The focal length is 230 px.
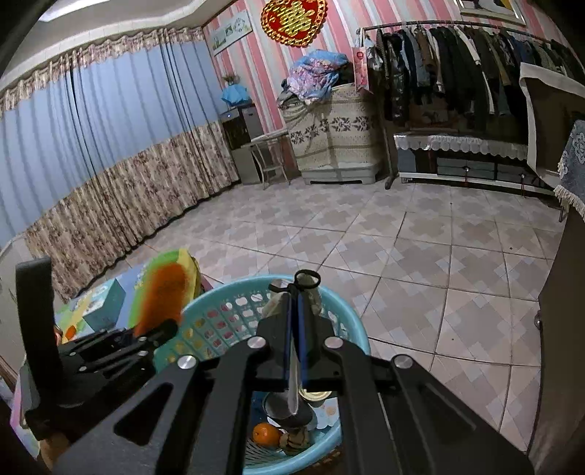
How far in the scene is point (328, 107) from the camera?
1.59 metres

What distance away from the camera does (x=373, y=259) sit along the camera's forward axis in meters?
1.02

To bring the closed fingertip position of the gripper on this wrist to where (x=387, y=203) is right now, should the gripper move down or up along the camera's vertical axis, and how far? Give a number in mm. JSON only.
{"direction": "up", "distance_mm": 288}

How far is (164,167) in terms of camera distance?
7.398 ft

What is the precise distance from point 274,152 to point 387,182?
1.41 metres

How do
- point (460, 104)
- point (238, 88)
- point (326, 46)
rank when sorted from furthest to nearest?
point (238, 88) > point (326, 46) > point (460, 104)

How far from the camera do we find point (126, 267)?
69.87 inches

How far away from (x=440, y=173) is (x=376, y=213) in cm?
71.2

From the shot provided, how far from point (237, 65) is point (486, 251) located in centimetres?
320.0

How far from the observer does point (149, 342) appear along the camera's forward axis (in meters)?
0.14

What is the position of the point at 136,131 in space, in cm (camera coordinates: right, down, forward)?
(-176.7, -122.0, 187.3)

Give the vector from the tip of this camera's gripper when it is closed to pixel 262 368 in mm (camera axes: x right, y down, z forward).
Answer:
(-12, 8, -62)

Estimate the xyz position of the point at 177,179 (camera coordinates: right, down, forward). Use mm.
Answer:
(-1411, -727, 2423)

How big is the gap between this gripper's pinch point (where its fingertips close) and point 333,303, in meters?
0.12

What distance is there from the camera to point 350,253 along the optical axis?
3.635ft

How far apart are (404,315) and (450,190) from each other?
3.969 feet

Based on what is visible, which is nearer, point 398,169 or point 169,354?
point 169,354

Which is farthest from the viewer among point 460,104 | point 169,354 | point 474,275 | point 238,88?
point 238,88

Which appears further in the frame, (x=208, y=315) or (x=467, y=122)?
(x=467, y=122)

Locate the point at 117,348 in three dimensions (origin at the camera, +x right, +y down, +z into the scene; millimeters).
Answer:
(-158, 98, 138)

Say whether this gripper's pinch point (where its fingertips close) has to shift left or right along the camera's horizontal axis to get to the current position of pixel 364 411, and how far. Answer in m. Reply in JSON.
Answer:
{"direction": "right", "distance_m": 0.017}

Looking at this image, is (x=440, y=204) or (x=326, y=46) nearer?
(x=440, y=204)

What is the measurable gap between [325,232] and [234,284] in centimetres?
108.3

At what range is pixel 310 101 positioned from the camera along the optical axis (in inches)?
61.09

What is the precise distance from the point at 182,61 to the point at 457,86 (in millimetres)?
3068

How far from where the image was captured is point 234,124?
8.206 feet

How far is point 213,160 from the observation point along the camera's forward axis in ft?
8.89
